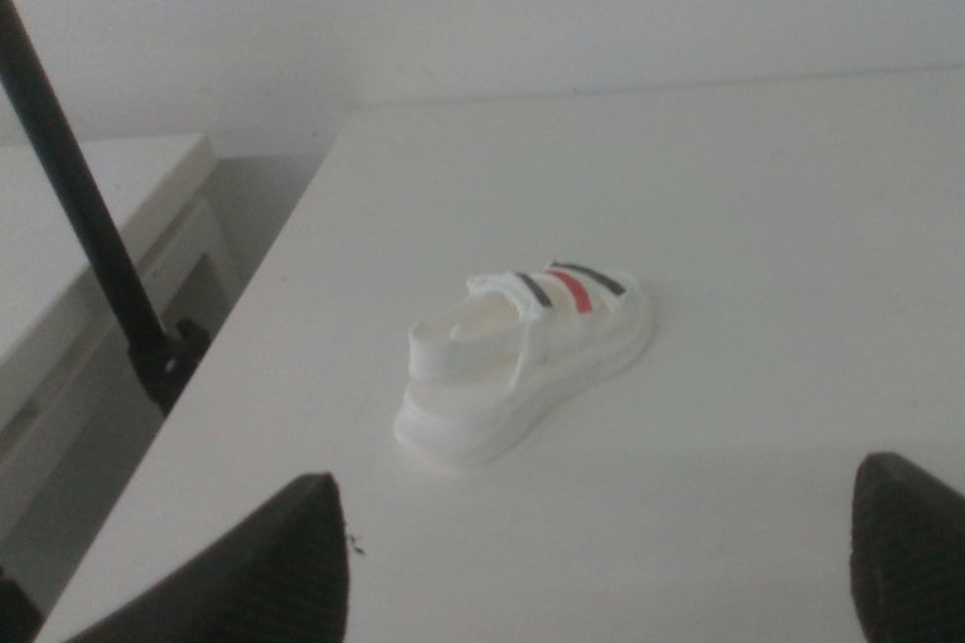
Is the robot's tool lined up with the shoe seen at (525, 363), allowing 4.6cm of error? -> No
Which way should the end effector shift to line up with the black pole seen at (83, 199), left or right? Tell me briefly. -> Hmm, left.
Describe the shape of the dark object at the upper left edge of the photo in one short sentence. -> It is long, thin and straight, like a rod.
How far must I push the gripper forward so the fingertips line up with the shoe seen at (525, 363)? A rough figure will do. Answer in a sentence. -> It's 20cm.
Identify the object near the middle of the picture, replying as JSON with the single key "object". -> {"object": "shoe"}
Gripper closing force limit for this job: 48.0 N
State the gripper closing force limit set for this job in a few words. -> 48.0 N
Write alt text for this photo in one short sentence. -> A small white shoe with dark and red stripes sits on a white surface between two dark gripper fingers.
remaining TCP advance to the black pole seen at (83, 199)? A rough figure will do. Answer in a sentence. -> That'd be 32cm.
